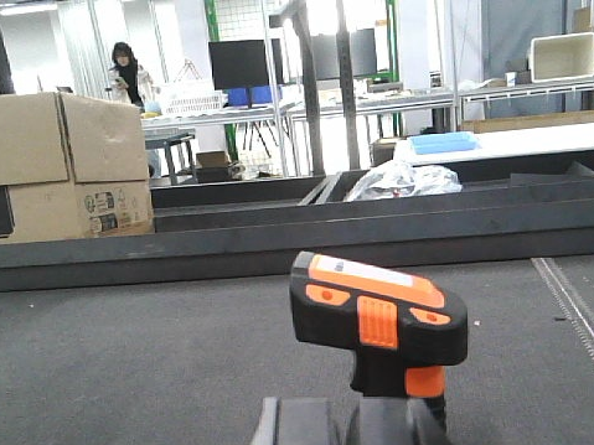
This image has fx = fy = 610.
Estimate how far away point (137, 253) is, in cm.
93.9
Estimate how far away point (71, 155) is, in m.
0.943
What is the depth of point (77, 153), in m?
0.957
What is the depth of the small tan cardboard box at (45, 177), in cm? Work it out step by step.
Real size ≈ 22.2 cm
Edge pixels: (40, 93), (50, 239)
Size in pixels = √((50 - 40)² + (239 - 93)²) = 146 px
Depth = focal length × real size / size in pixels = 610 × 22.2 / 146 = 92.8 cm
